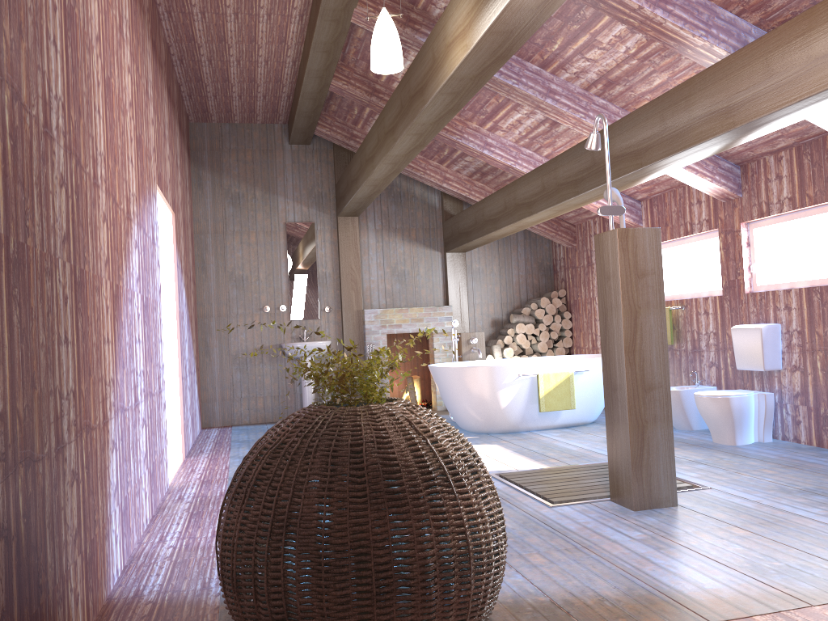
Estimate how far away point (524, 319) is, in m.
8.993
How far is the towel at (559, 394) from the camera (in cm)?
657.7
